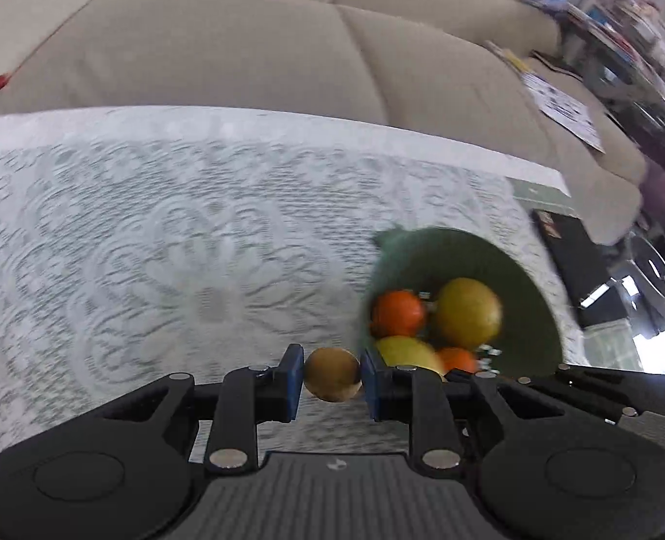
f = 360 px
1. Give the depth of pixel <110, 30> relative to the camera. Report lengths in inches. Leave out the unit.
19.3
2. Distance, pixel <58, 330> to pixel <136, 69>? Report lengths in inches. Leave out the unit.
16.9
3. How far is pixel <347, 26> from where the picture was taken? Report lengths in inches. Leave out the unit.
29.6
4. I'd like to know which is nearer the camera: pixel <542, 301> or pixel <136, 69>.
pixel <542, 301>
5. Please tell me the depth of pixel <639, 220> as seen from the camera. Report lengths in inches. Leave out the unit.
62.8
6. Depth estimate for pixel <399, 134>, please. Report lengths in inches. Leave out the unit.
20.3
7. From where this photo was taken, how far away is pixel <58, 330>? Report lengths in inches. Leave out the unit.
9.3
